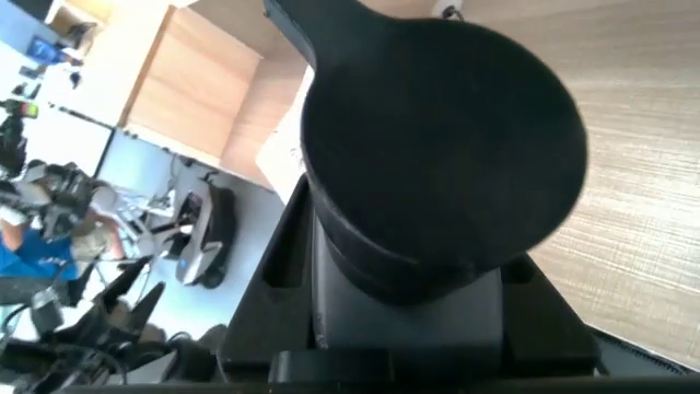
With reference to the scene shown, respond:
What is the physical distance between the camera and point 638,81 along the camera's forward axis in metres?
0.386

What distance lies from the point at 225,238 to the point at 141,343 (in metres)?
1.564

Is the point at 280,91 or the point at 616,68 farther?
the point at 280,91

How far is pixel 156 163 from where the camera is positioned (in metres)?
3.259

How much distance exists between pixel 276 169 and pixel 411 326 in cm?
61.5

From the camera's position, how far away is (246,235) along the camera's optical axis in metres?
2.067

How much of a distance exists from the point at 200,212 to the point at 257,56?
127.8 centimetres

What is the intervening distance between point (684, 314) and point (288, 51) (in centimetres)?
90.4

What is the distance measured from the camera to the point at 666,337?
315 millimetres

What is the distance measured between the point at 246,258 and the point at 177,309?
2.586 ft

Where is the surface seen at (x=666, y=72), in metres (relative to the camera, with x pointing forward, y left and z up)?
(0.371, -0.334, 0.129)

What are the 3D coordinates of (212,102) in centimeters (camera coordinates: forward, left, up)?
(96.8, 36.7, 25.3)

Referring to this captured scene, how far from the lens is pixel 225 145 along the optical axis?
101.8 cm

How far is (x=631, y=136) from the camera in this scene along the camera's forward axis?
375 mm

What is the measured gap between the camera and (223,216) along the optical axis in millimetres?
2040

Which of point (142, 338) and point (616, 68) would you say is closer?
point (616, 68)

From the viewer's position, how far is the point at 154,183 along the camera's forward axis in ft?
10.404

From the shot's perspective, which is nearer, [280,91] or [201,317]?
[280,91]

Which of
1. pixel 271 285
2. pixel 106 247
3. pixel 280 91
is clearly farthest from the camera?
pixel 106 247

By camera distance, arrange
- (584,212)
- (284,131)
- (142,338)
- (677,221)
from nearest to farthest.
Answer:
(677,221), (584,212), (142,338), (284,131)

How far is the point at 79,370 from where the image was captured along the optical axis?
470 mm

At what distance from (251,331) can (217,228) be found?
80.86 inches

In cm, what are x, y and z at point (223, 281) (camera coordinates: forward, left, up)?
(208.3, 72.6, -50.3)
